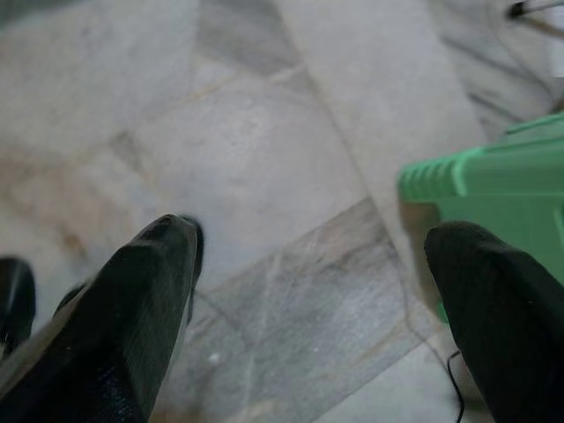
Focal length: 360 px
The distance from the camera to the spot at pixel [397, 105] is 0.718 metres.
The camera is separated from the spot at pixel [449, 382] by 0.733 metres.
The actual distance between the spot at pixel [140, 182] and the spot at pixel [449, 382] is close to 0.726 metres.
The estimated distance from the spot at pixel [397, 105] to the spot at pixel [68, 38] is 0.613 metres.
As far as I can tell, the spot at pixel [68, 38] is 0.598 metres from the camera.
